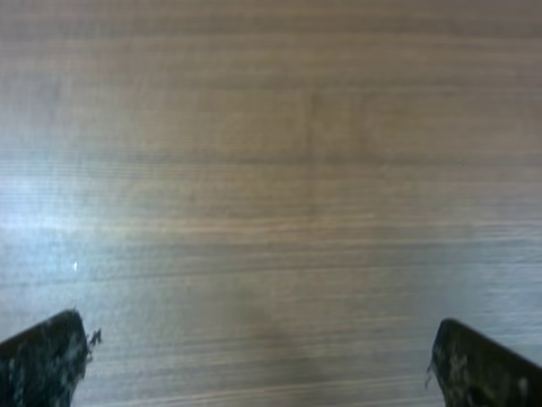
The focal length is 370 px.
Out of the surface at (329,370) and the surface at (317,44), the one further from the camera is the surface at (317,44).
The z-distance from the camera to the surface at (274,256) is 23cm.
The actual distance between the surface at (486,362) and the surface at (317,44) is close to 23cm.
